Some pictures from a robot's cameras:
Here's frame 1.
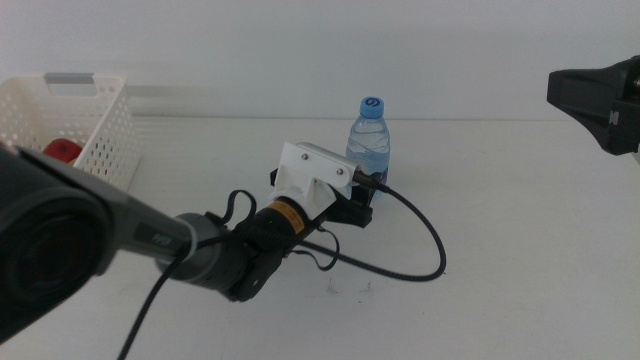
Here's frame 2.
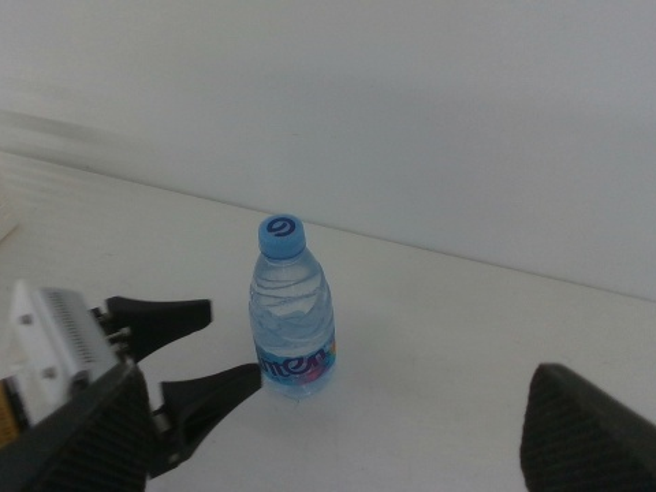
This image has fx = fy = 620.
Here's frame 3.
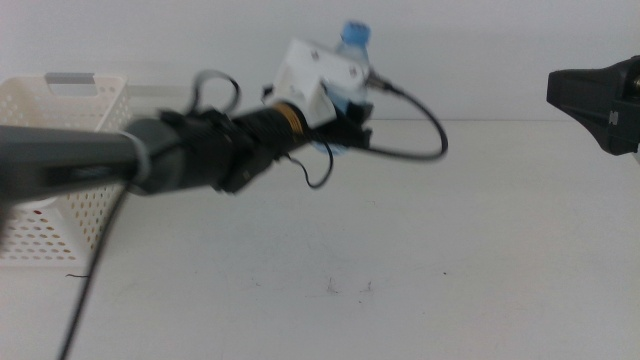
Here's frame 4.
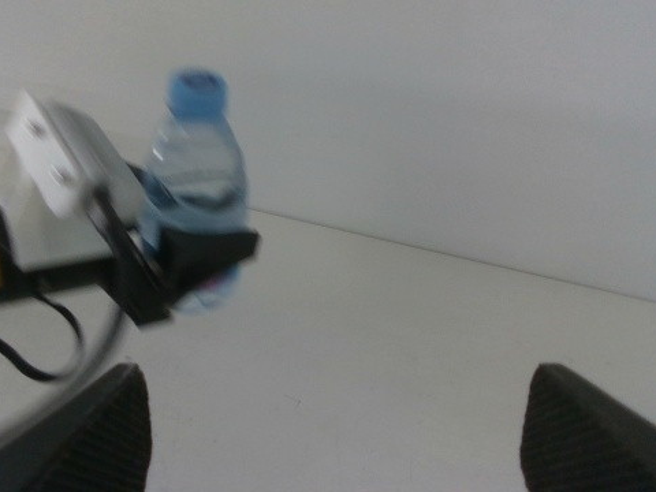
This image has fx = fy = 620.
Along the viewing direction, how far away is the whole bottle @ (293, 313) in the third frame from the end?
~44.1 cm
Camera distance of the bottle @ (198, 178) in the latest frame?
~32.1 cm
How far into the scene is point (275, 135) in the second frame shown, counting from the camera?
~63.1 cm
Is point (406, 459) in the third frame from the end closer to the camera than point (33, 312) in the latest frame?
yep
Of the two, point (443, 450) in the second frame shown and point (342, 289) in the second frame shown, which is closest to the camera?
point (443, 450) in the second frame shown
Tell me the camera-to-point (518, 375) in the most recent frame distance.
~54.0 cm
